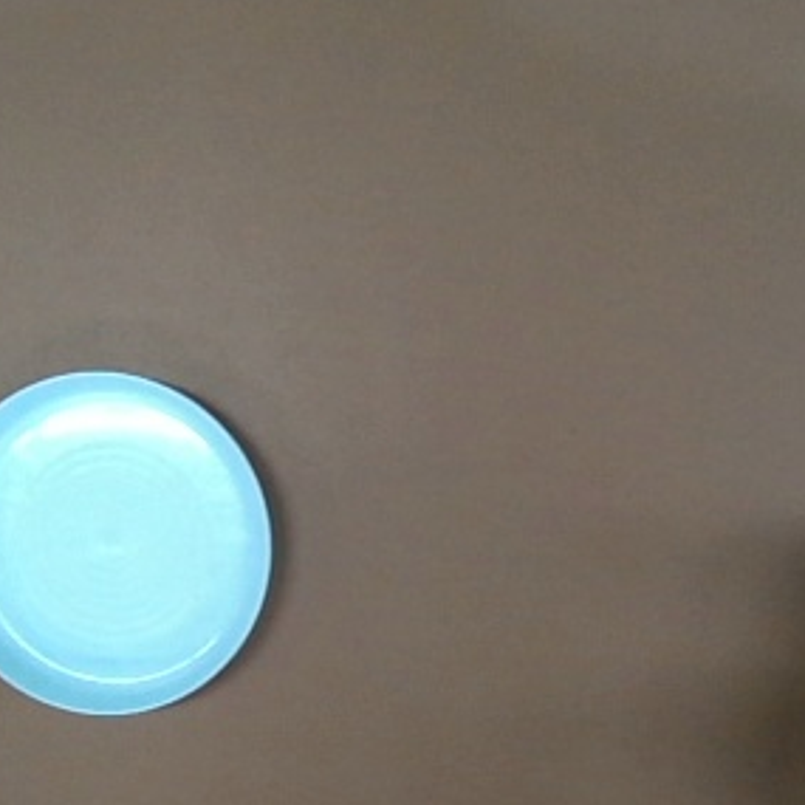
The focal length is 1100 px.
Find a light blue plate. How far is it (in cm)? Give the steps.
Position in the image: (100, 526)
Edge pixels: (103, 374), (103, 713)
Size in pixels = 713 − 374 = 339 px
True size ≈ 18.4 cm
Depth = focal length × true size / size in pixels = 1100 × 18.4 / 339 = 59.7 cm
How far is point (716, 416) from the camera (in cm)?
57.8
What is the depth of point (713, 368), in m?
0.576
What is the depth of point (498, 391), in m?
0.584
